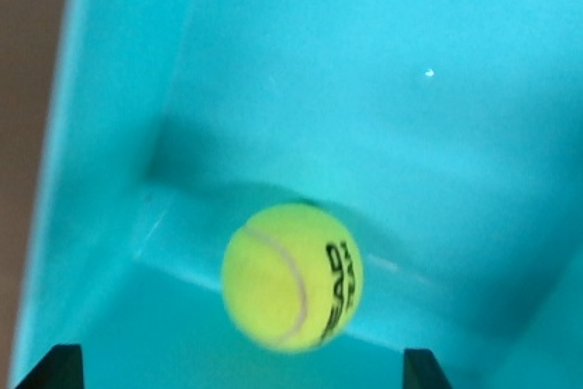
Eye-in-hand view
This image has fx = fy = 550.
Side to side, the width of the tennis ball is about 2.5 inches.
